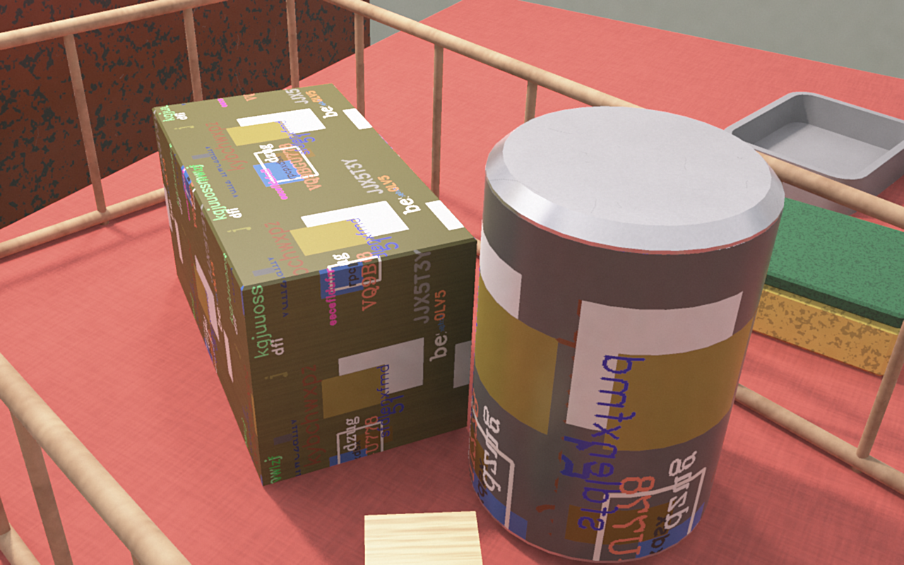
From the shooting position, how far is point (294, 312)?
0.856 feet

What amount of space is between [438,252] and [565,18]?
1.477 ft

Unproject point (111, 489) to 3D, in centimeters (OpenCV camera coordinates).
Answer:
(-5.9, 3.6, 16.6)

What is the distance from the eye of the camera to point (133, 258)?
39.5cm

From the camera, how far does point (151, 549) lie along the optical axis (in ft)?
0.511

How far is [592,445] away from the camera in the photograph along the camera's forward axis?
0.242m

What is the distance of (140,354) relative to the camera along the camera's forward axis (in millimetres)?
342

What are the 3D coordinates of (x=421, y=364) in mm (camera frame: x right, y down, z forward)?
(-9, 25, 291)

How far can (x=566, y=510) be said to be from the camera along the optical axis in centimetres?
25.6

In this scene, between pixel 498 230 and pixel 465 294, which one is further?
pixel 465 294

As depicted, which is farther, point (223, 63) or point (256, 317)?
point (223, 63)

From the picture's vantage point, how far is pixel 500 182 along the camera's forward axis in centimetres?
23.0

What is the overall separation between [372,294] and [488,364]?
0.040 meters

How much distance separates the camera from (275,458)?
11.25 inches

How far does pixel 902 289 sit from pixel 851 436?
0.062m

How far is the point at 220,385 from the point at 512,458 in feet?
0.394

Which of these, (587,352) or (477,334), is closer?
(587,352)
